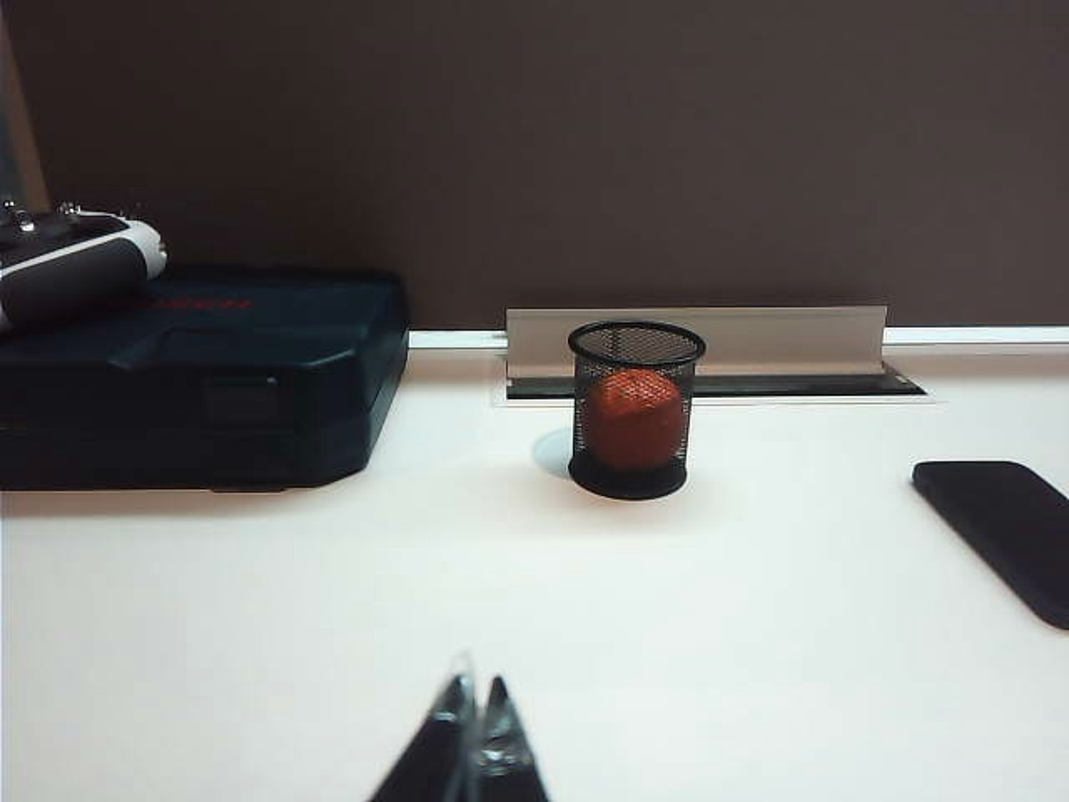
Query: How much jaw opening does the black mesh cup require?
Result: 7.5 cm
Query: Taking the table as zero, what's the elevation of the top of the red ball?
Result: 7.3 cm
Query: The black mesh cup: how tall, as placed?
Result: 8.6 cm
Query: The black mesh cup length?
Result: 12.7 cm
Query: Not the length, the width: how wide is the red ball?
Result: 6.5 cm
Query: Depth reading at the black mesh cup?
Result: 48.1 cm
